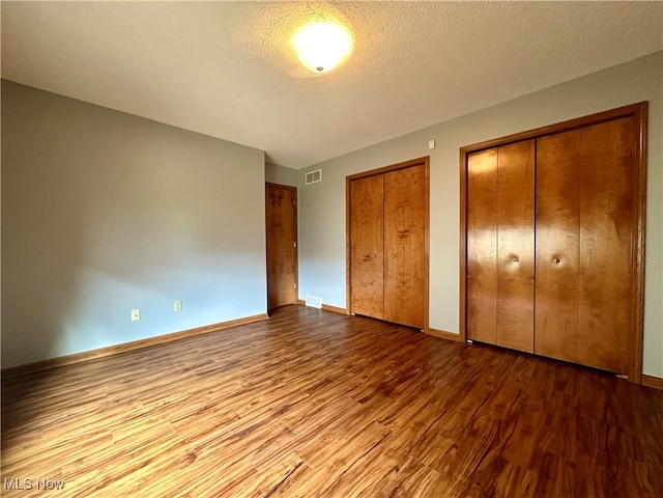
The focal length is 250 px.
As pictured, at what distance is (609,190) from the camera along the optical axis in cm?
205

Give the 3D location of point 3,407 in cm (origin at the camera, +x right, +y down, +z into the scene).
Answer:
(-225, 109, 170)

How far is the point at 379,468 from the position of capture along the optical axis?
1.22m

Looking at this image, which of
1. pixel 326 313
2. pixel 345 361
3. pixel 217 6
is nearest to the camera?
pixel 217 6

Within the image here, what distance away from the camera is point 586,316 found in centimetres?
216

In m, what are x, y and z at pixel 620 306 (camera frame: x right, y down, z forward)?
(2.37, 0.47, 2.03)

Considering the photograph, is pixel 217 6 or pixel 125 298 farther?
pixel 125 298

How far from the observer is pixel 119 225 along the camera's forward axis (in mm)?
2637

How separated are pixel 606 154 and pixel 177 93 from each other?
3.81 metres

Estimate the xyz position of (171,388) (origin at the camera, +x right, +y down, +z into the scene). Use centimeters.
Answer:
(-126, 110, 195)

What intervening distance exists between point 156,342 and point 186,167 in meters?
2.12

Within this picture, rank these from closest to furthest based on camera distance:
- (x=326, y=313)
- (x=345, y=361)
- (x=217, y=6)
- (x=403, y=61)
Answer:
(x=217, y=6), (x=403, y=61), (x=345, y=361), (x=326, y=313)

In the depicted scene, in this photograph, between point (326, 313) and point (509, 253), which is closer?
point (509, 253)

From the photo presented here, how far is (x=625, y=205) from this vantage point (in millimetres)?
1999

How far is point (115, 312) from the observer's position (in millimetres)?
2592

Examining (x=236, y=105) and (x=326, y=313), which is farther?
(x=326, y=313)

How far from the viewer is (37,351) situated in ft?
7.29

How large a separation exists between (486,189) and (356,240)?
1858 mm

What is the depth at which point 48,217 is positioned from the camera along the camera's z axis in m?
2.28

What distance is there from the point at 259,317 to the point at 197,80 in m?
2.97

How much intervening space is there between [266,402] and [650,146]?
3.43m

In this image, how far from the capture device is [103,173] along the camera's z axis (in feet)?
8.37

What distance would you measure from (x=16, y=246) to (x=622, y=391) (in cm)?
503
